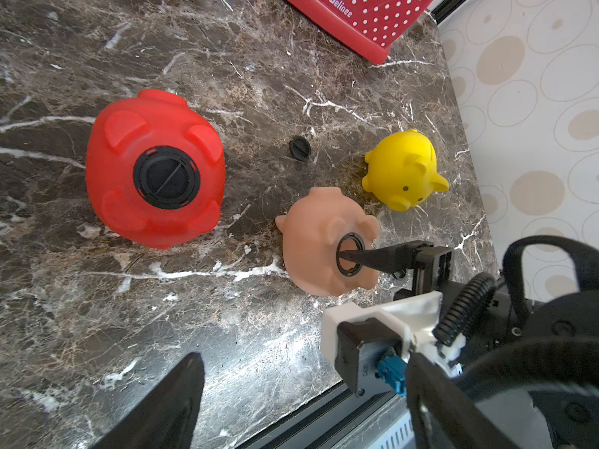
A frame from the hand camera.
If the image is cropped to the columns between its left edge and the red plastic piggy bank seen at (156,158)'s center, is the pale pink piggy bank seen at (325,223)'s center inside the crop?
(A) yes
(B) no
B
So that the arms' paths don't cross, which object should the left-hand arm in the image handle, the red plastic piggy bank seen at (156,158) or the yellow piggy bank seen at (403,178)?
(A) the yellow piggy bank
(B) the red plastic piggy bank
B
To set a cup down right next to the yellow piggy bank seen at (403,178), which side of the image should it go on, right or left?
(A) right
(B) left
A
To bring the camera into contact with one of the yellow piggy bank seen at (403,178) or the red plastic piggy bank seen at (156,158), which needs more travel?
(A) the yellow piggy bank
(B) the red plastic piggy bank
A
